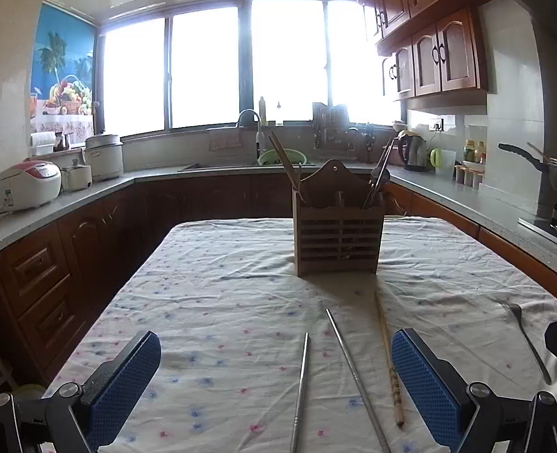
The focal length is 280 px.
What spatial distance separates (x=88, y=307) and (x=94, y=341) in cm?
99.9

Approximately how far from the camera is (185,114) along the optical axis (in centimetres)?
215.4

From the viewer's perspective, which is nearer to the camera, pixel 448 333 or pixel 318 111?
pixel 448 333

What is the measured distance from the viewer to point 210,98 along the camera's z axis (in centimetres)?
212.0

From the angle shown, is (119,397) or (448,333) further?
(448,333)

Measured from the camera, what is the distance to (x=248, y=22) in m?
1.906

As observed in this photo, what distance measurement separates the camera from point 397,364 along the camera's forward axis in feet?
0.323

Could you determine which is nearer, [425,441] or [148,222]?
[425,441]

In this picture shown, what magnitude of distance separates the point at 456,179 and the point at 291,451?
1.453 meters

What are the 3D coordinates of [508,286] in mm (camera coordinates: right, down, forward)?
(426, 99, 381)

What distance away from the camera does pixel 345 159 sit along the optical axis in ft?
6.245

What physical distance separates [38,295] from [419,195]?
153.2 cm

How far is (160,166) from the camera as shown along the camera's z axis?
206.9cm

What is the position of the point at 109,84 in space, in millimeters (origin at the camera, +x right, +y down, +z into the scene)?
(-1509, -1329, 1992)

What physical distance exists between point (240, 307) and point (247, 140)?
1.807 m

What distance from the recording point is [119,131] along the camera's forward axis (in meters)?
2.141

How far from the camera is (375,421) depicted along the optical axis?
192mm

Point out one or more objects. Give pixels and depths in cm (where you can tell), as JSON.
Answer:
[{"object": "flowered tablecloth", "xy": [205, 270], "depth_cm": 48.6}, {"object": "wooden chopstick", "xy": [391, 367]}, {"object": "steel fork", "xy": [527, 343]}, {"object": "slatted wooden utensil holder", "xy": [338, 242], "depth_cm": 45.3}]
